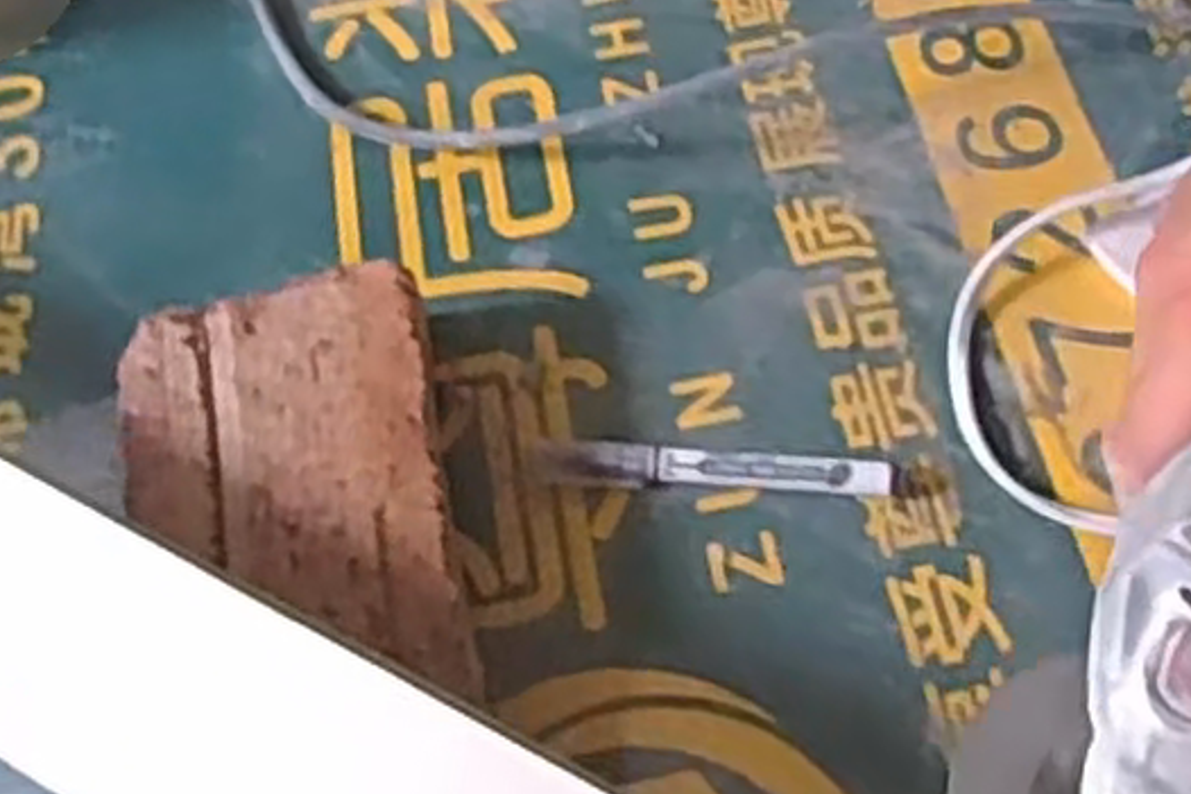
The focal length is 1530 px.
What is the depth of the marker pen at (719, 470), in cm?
53.6
